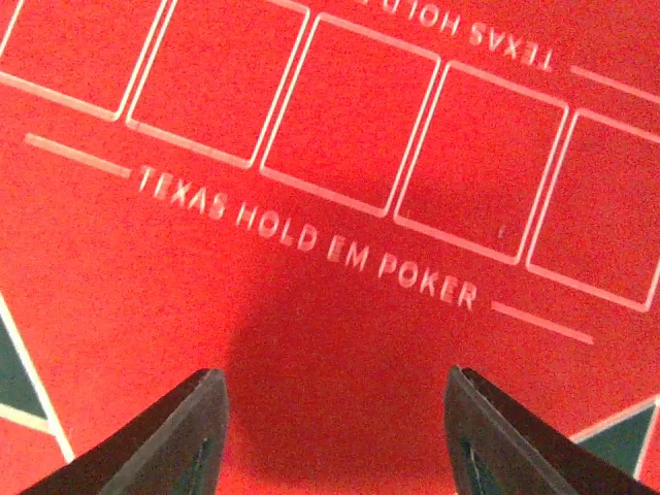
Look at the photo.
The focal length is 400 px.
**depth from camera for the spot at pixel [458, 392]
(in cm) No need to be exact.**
Roughly 8 cm

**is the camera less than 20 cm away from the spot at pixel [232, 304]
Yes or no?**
Yes

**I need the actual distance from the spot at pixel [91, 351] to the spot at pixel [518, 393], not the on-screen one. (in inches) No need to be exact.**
Roughly 4 in

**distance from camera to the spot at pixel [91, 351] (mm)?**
Roughly 102 mm

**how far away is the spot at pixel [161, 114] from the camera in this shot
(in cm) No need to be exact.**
Roughly 11 cm

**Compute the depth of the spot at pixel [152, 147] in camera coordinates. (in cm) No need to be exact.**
Roughly 10 cm

